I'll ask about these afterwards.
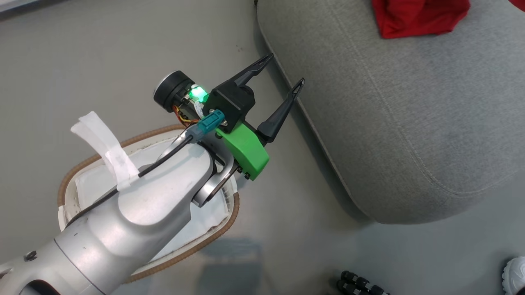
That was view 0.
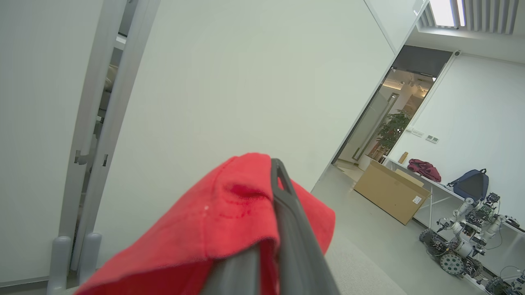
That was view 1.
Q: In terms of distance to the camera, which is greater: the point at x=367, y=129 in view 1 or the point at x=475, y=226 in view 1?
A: The point at x=367, y=129 in view 1 is farther.
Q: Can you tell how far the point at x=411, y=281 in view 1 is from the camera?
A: Estimated at 1.41 meters.
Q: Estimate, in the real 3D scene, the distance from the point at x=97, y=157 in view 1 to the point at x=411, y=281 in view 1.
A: Straight line: 1.96 meters.
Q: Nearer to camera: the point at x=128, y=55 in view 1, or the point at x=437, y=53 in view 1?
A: The point at x=128, y=55 in view 1 is the nearer one.
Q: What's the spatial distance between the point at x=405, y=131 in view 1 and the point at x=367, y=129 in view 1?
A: 0.93 meters or so.
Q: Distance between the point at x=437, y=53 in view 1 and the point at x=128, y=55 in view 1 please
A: Best guess: 4.17 meters.
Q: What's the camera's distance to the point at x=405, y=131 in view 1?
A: It's roughly 3.04 meters from the lens.
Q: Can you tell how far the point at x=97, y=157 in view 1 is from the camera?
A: It's 0.47 meters away.
